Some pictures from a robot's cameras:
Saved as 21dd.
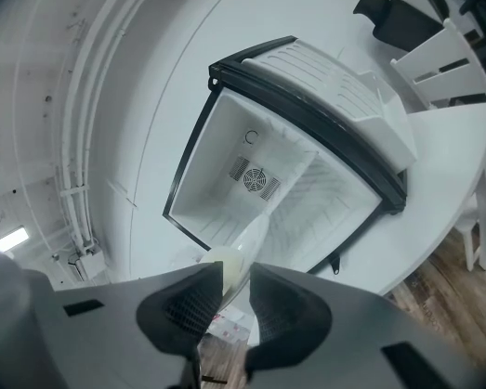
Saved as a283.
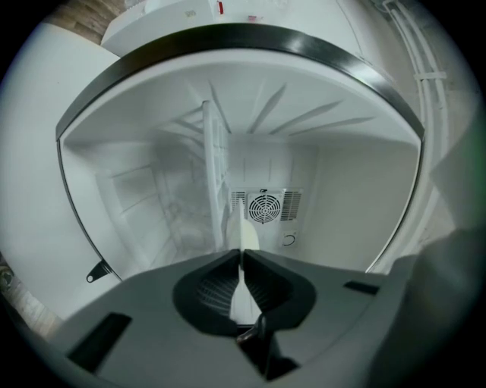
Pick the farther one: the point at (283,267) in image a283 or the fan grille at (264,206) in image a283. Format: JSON {"value": "fan grille at (264,206) in image a283"}
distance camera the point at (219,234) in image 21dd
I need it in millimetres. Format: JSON {"value_mm": 440}
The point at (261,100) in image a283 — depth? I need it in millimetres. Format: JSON {"value_mm": 69}
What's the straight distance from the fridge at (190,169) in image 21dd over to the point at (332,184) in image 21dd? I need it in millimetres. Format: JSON {"value_mm": 446}
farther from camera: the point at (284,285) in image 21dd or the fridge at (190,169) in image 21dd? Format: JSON {"value": "fridge at (190,169) in image 21dd"}
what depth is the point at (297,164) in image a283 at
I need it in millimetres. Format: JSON {"value_mm": 252}
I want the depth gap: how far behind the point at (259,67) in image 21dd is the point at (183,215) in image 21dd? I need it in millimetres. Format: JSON {"value_mm": 219}
